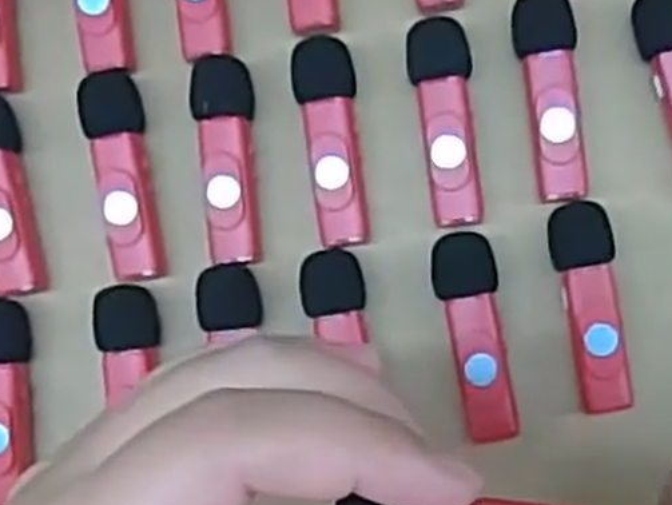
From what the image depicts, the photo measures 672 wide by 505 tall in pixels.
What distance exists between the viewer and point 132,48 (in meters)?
0.354

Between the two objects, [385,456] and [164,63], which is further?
[164,63]

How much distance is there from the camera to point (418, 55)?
13.22 inches

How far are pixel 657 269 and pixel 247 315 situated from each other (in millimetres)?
132

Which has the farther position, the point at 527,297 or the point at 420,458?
the point at 527,297

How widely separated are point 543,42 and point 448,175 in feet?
0.170

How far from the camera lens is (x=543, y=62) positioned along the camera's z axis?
330 mm

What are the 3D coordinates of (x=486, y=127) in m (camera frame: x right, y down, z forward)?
(0.049, -0.040, 0.342)

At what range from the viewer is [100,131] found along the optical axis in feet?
1.122

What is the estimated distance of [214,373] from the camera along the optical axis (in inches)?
7.25

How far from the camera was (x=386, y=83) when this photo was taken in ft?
1.140

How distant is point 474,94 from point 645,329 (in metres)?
0.093

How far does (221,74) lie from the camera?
344mm

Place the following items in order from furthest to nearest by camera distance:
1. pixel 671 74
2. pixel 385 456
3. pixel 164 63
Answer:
pixel 164 63 → pixel 671 74 → pixel 385 456

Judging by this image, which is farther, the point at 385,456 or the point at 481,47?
the point at 481,47

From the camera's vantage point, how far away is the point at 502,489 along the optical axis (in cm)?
32.9

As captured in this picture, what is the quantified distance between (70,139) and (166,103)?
34mm

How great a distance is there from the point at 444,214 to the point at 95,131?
0.112 metres

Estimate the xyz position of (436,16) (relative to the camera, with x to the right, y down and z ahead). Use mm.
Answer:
(32, -74, 338)

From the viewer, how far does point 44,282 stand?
0.347m

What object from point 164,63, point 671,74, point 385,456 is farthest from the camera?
point 164,63

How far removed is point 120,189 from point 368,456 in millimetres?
191

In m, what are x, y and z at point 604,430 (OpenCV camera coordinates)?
(0.084, 0.056, 0.327)
